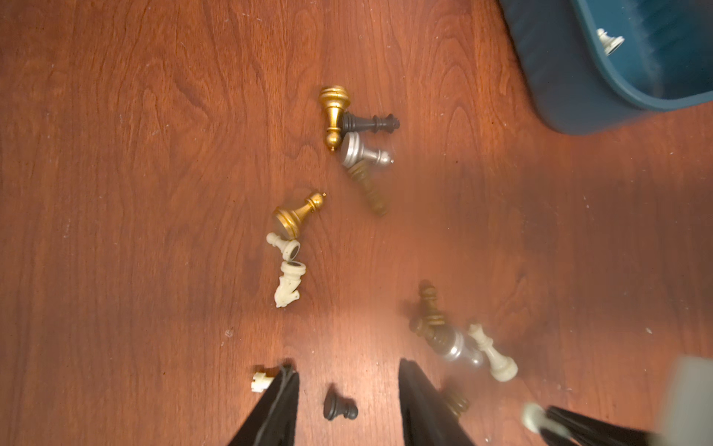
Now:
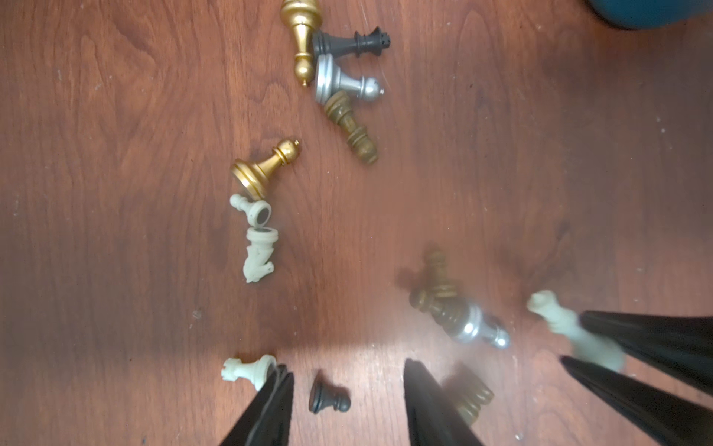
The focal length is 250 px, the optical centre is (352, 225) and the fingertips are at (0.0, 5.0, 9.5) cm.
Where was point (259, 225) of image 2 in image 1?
[290, 260]
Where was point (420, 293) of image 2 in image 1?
[418, 321]
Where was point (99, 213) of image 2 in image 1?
[146, 240]
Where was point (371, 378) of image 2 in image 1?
[374, 391]
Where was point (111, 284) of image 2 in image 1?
[152, 303]
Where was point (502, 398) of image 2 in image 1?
[476, 406]
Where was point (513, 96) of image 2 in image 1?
[486, 172]
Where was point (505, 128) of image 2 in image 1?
[480, 196]
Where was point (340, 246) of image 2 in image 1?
[354, 279]
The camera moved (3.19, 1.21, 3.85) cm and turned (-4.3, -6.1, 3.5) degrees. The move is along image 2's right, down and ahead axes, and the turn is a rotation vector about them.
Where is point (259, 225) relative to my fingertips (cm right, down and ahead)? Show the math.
In image 1: (290, 260)
Lens distortion: small
Corrected for the turn = (290, 260) rotated by (4.3, 6.1, -3.5) degrees = (320, 243)
Disparity in x = 320 - 259 = 61 px
Pixels from centre = 320 - 352 = -32 px
Depth = (focal length * move right - pixels from centre * move ahead) / disparity = (250 * 3.19 - (-32) * 3.85) / 61 = (797.5 - (-123.2)) / 61 = 920.7 / 61 = 15.1 cm
Right of the camera = (x - centre x) * depth / focal length = (259 - 352) * 15.1 / 250 = -5.6 cm
Down from the camera = (y - centre y) * depth / focal length = (225 - 225) * 15.1 / 250 = 0.0 cm
Offset = (right, down, depth) - fingertips = (-5.6, 0.0, 15.1) - (0.0, 5.0, 9.5) = (-5.6, -5.0, 5.6) cm
Between the fingers? no
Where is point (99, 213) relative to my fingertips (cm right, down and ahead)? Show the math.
In image 1: (146, 240)
Lens distortion: small
Corrected for the turn = (146, 240) rotated by (4.3, 6.1, -3.5) degrees = (188, 232)
Disparity in x = 188 - 99 = 89 px
Pixels from centre = 188 - 352 = -164 px
Depth = (focal length * move right - pixels from centre * move ahead) / disparity = (250 * 3.19 - (-164) * 3.85) / 89 = (797.5 - (-631.4)) / 89 = 1428.9 / 89 = 16.1 cm
Right of the camera = (x - centre x) * depth / focal length = (99 - 352) * 16.1 / 250 = -16.3 cm
Down from the camera = (y - centre y) * depth / focal length = (213 - 225) * 16.1 / 250 = -0.8 cm
Offset = (right, down, depth) - fingertips = (-16.3, -0.8, 16.1) - (0.0, 5.0, 9.5) = (-16.3, -5.8, 6.6) cm
Between the fingers? no
